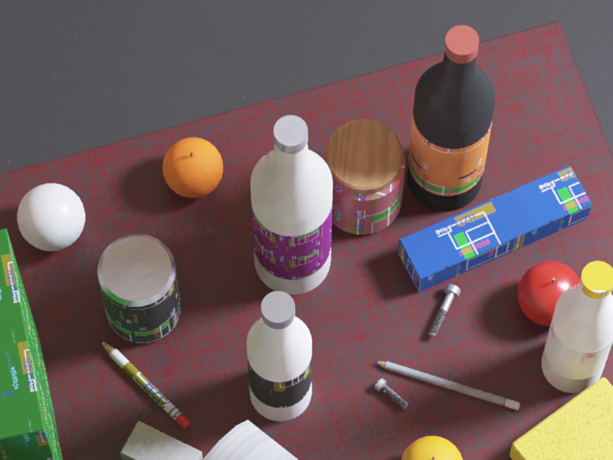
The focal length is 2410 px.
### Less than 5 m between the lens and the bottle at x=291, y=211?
yes

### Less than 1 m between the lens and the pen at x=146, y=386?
no

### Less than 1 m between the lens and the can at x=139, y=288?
no

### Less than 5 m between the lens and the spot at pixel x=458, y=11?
yes

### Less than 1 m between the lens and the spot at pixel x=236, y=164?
no

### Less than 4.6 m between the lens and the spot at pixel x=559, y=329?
yes

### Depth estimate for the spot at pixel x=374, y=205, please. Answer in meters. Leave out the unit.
2.34

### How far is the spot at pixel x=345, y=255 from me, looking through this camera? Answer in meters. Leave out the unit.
2.40

